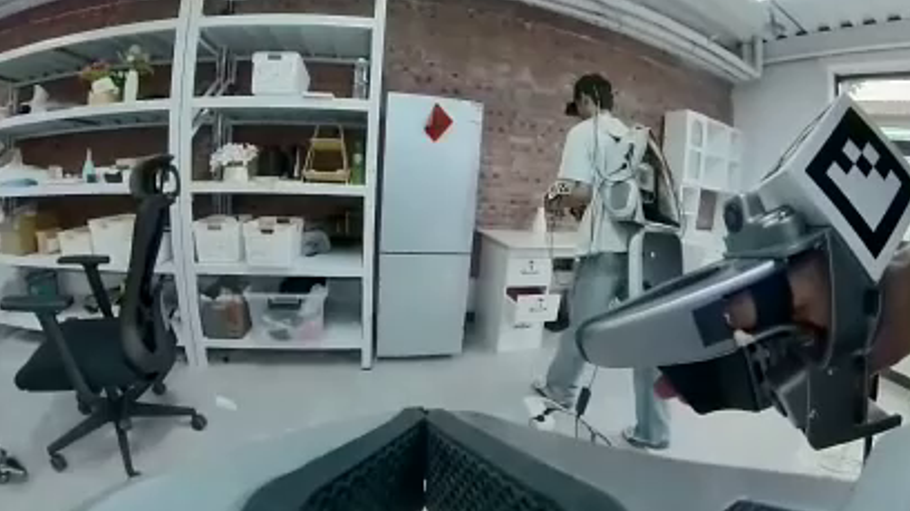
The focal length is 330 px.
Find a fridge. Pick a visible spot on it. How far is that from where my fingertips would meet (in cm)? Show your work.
Where the fingertips would meet: at (443, 393), depth ~ 11.0 cm
Fridge: at (429, 137), depth ~ 172.4 cm
Forward = object depth - fingertip depth = 172.4 - 11.0 = 161.4 cm
Right of the fingertips ~ 4.1 cm
Down from the fingertips ~ -59.1 cm
Distance = sqrt(forward**2 + right**2 + down**2) = sqrt(161.4**2 + 4.1**2 + (-59.1)**2) = 171.9 cm
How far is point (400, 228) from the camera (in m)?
1.797
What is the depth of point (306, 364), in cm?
184.9
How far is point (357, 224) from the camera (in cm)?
214.8
